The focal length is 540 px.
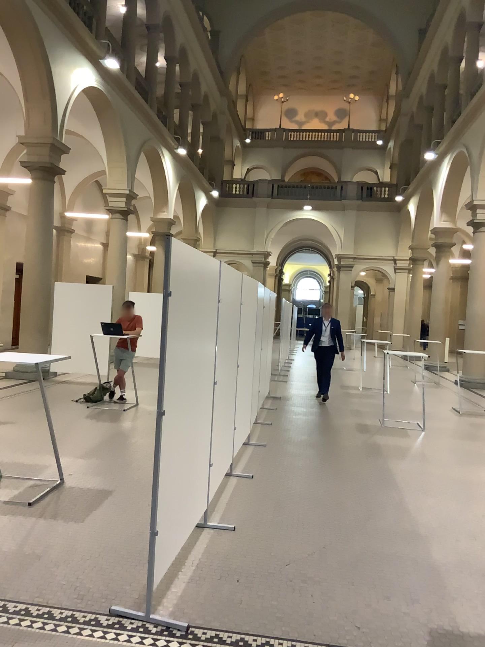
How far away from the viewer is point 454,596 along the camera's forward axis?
10.1 feet

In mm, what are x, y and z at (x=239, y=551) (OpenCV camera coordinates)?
(-10, 1524, 3484)

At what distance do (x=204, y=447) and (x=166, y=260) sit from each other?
158cm

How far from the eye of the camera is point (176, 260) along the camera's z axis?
113 inches

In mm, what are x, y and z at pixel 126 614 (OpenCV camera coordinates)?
(-575, 1485, 2674)

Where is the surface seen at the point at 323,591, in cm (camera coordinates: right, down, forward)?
(47, 157, 306)

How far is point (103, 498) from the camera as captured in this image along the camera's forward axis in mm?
4293

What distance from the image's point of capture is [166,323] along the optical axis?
9.39ft

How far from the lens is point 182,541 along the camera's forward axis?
3.17 metres

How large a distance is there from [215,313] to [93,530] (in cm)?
172

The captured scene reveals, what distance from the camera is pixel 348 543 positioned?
369 cm

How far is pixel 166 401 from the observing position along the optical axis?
9.68 ft

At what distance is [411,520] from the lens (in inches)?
163

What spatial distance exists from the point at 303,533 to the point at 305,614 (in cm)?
100

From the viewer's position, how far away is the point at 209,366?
3.81m
